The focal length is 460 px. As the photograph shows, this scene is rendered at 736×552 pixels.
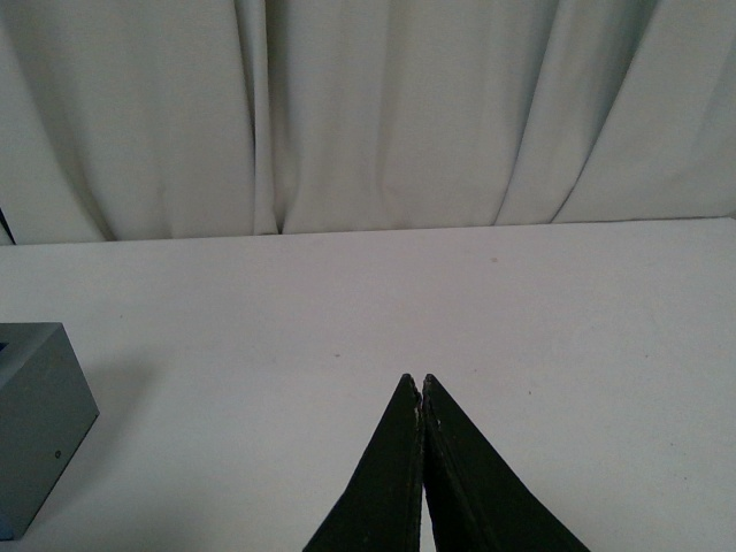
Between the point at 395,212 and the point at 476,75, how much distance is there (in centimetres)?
18.6

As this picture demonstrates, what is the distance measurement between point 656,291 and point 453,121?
0.287m

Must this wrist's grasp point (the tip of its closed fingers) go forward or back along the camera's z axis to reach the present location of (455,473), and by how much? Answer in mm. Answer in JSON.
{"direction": "back", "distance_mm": 32}

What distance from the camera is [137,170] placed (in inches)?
20.58

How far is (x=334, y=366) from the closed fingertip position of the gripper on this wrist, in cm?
28.6

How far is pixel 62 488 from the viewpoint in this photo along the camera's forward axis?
0.908 feet

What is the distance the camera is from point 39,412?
258mm

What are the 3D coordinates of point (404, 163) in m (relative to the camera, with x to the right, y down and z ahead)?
(0.043, -0.141, 0.549)

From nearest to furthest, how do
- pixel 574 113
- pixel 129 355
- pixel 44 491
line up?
1. pixel 44 491
2. pixel 129 355
3. pixel 574 113

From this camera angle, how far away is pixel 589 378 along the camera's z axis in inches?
14.53

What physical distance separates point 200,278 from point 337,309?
0.163 metres

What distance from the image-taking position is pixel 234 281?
1.629ft

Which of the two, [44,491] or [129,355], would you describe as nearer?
[44,491]

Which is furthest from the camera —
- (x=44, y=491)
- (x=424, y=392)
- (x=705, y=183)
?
(x=705, y=183)

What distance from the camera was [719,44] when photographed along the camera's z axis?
0.484 m

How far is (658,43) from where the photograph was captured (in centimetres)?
47.5

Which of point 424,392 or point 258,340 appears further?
point 258,340

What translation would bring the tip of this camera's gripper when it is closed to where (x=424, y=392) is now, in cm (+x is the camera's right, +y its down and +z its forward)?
(0.3, 0.0, -0.9)

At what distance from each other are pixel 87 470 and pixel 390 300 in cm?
28.6

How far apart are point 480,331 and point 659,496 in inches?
7.28

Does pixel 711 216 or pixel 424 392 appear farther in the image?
pixel 711 216

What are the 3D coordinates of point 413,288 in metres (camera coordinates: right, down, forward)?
(0.047, 0.007, 0.486)

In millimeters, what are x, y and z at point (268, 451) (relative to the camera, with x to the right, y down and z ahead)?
(-66, 113, 303)

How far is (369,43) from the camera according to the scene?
0.455 meters

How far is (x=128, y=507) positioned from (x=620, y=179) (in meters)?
0.626

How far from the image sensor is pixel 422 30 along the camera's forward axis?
0.459 meters

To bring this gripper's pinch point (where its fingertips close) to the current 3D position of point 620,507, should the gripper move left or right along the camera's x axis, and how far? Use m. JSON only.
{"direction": "right", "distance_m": 0.142}
